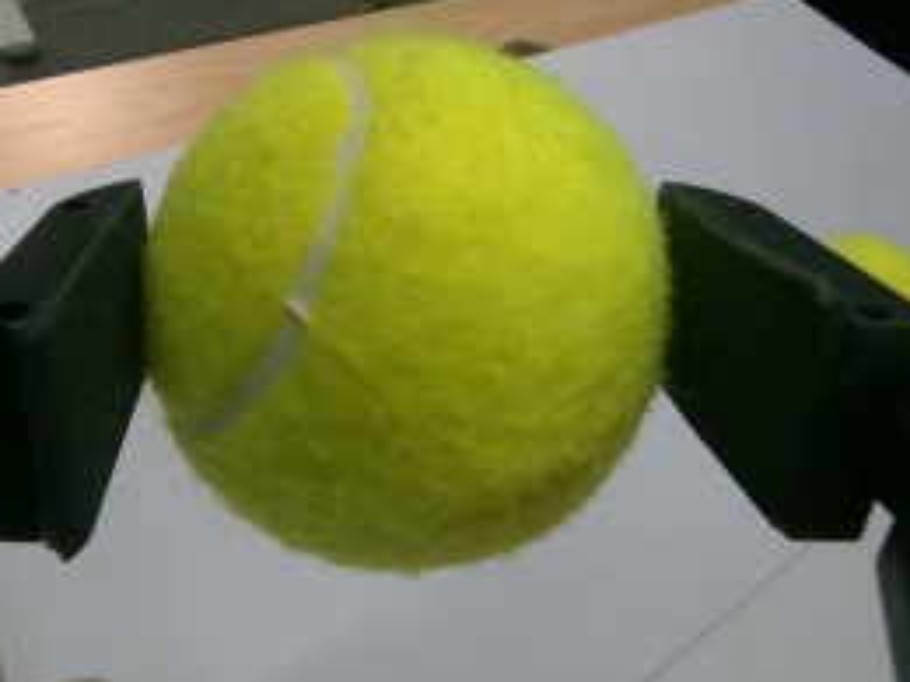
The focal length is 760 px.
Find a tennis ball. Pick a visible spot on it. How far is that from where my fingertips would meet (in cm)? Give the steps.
Where the fingertips would meet: at (383, 268), depth ≈ 10.8 cm
Tennis ball: at (407, 267), depth ≈ 8.0 cm
Forward = object depth - fingertip depth = 8.0 - 10.8 = -2.8 cm
Right of the fingertips ≈ 0.1 cm
Down from the fingertips ≈ 0.1 cm
Straight-line distance = √(forward² + right² + down²) = √((-2.8)² + 0.1² + 0.1²) = 2.8 cm
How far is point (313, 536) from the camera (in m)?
0.093
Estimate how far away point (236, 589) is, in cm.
25.1
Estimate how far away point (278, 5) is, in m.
1.833
